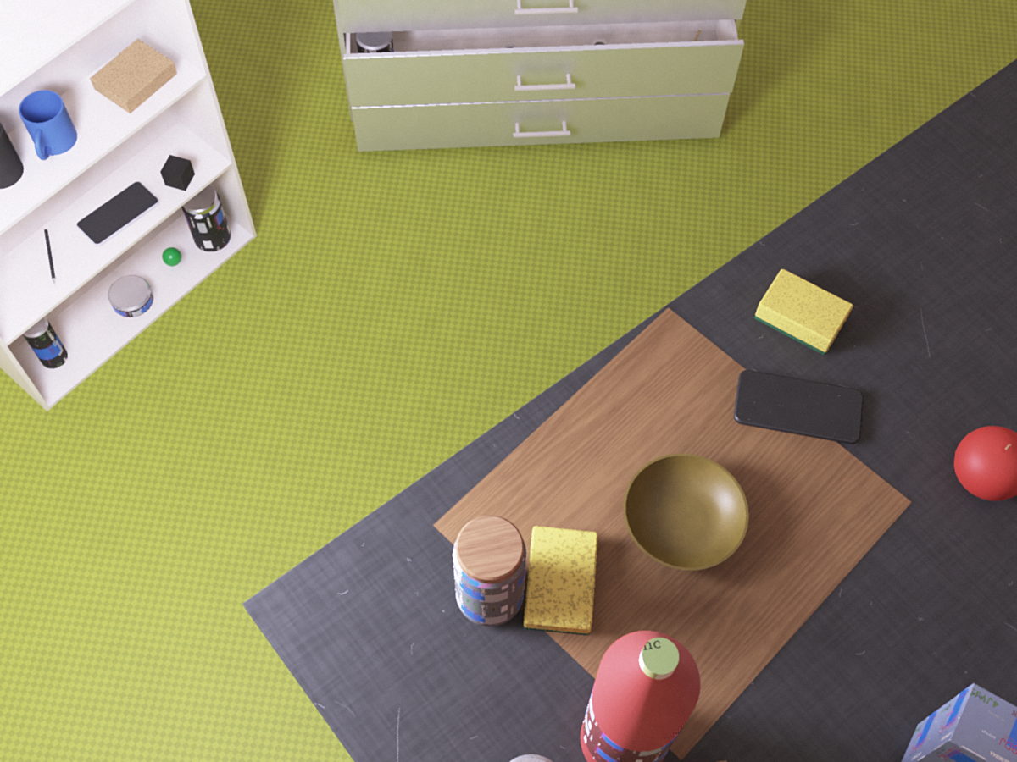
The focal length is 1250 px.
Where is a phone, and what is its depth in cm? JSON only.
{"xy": [798, 406], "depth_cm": 145.2}
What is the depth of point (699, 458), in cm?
139.4
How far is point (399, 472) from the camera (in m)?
2.393
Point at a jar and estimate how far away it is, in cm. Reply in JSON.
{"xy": [489, 570], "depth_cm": 120.5}
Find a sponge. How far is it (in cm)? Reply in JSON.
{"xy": [803, 311], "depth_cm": 148.3}
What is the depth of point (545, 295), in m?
2.584
